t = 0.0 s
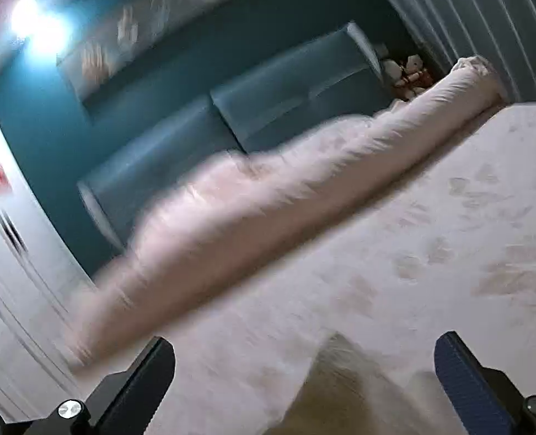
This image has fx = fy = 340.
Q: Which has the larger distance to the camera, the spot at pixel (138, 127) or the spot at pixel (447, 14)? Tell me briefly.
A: Looks like the spot at pixel (138, 127).
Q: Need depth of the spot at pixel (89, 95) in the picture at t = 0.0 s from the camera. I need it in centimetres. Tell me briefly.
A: I'd estimate 183 centimetres.
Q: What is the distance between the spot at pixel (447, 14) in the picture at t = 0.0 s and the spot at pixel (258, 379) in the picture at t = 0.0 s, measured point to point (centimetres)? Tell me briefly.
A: I'd say 178 centimetres.
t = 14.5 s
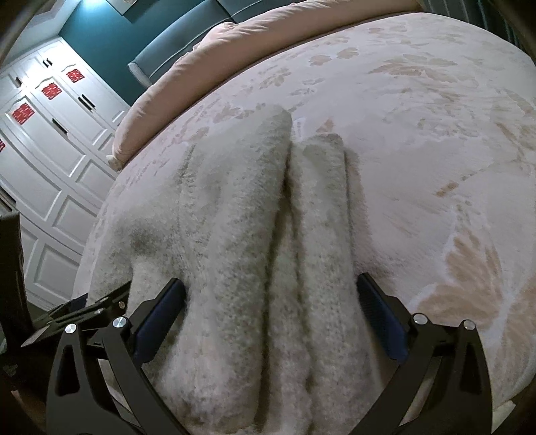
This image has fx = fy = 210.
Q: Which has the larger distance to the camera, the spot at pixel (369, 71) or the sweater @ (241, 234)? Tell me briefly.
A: I think the spot at pixel (369, 71).
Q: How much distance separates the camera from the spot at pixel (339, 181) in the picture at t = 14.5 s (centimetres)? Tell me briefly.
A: That's 12 centimetres.
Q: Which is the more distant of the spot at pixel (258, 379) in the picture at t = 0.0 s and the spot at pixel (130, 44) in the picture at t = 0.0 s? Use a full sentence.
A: I'd go with the spot at pixel (130, 44) in the picture at t = 0.0 s.
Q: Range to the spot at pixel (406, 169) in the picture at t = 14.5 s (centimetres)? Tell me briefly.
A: Roughly 12 centimetres from the viewpoint.
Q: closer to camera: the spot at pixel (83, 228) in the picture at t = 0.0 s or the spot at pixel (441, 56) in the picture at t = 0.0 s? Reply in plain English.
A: The spot at pixel (441, 56) in the picture at t = 0.0 s, by the look of it.
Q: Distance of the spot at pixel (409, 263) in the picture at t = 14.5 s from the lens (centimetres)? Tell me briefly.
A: About 9 centimetres from the camera.
